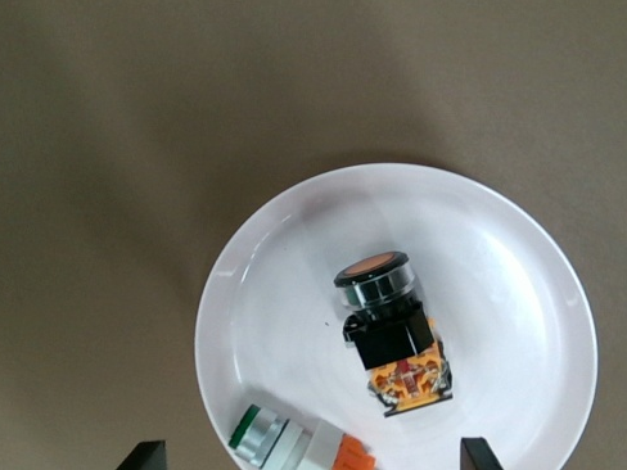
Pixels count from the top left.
Distance of the plate at [510, 279] from the gripper fingertips?
Roughly 120 mm.

Say whether the switch at [388, 329] is left of the gripper.
nope

Please tell me how far I should go up or down in the gripper's own frame to center on the switch at [388, 329].
Just 28 mm up.

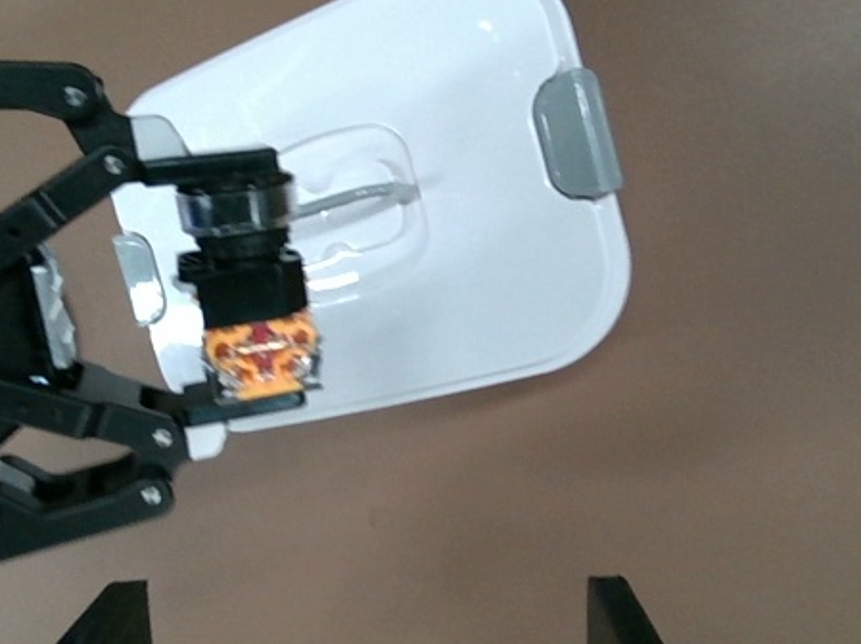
Distance of the switch from the gripper fingertips?
Roughly 88 mm.

Say whether the lid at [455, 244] is left of the gripper.
nope

Please tell me how far I should go up or down in the gripper's own frame to center on the lid.
Just 74 mm up.

